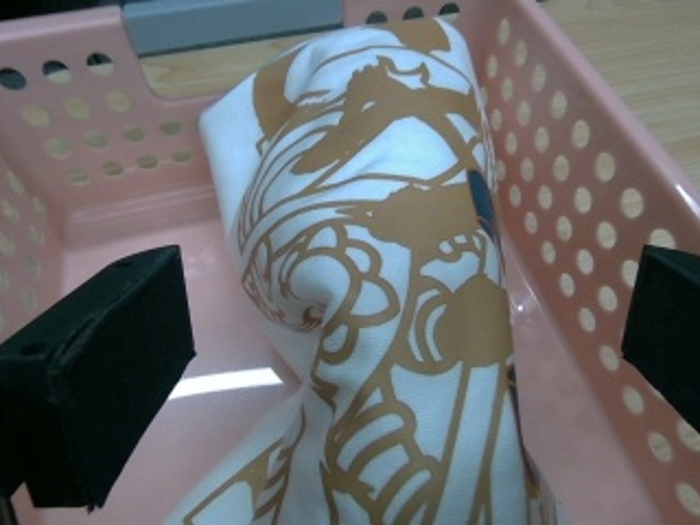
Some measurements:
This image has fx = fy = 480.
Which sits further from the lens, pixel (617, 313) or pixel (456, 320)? Pixel (617, 313)
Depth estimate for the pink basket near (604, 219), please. 149 mm
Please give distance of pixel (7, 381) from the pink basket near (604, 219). 155 mm
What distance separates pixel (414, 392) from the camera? 86 mm
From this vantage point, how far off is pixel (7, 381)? 60 mm
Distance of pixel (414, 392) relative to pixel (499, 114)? 152 mm
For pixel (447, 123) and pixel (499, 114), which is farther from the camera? Pixel (499, 114)
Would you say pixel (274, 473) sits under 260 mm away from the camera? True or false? True
